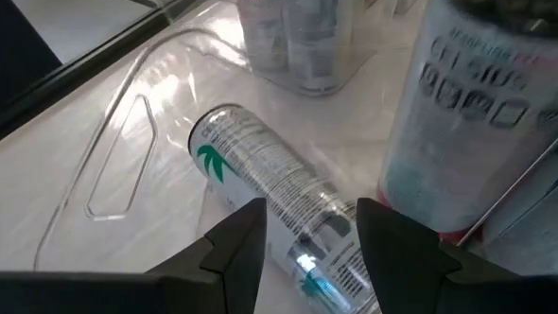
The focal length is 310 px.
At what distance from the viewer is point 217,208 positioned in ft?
0.757

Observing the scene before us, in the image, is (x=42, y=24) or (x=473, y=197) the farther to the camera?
(x=42, y=24)

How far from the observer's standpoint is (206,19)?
39.9 cm

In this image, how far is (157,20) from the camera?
0.390 m

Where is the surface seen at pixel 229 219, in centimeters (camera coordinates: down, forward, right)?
(1.7, 8.5, -1.4)

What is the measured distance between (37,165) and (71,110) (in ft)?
0.230

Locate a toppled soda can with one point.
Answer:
(272, 199)

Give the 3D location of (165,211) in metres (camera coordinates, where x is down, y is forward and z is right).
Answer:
(0.041, 0.234, -0.086)

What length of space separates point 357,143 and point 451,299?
0.205 metres

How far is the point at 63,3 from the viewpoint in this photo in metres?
2.613

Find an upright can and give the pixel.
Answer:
[466,119]

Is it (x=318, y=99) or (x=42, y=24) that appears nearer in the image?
(x=318, y=99)

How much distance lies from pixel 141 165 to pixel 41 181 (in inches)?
3.42

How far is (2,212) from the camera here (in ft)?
0.817

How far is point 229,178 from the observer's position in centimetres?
18.6

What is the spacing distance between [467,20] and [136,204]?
23.9 cm

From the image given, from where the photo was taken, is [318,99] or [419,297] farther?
[318,99]

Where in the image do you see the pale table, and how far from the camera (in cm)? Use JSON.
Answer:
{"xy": [97, 130], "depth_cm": 29.7}

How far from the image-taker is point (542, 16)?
0.075m

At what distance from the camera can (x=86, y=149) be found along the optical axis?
0.283 metres
